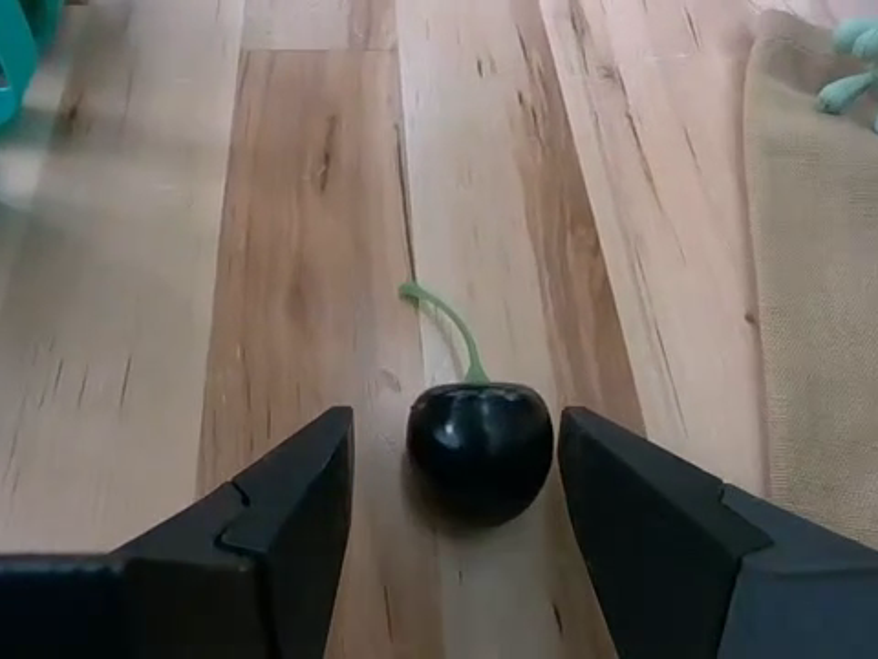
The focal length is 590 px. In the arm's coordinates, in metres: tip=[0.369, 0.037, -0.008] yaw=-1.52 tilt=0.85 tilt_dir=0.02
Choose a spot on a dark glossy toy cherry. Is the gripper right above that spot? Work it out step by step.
Dark glossy toy cherry: pixel (478, 449)
Where the gripper would land: (468, 438)
Gap right in the image ≈ 0.001 m
Gap up in the image ≈ -0.005 m
Image right, in the arm's axes = (cos(yaw), sin(yaw)) = (cos(-1.52), sin(-1.52)) = (0.051, -0.999)
Image up, in the arm's axes = (-sin(yaw), cos(yaw)) = (0.999, 0.051)
Move = gap right * image right + gap up * image up = 0.001 * (0.051, -0.999) + (-0.005) * (0.999, 0.051) = (-0.005, -0.001) m
New position = tip + move = (0.369, 0.037) + (-0.005, -0.001) = (0.364, 0.036) m
Distance to move = sqrt((-0.005)^2 + (-0.001)^2) = 0.005 m
Lined up (within 0.02 m)? 0.005 < 0.02, so yes
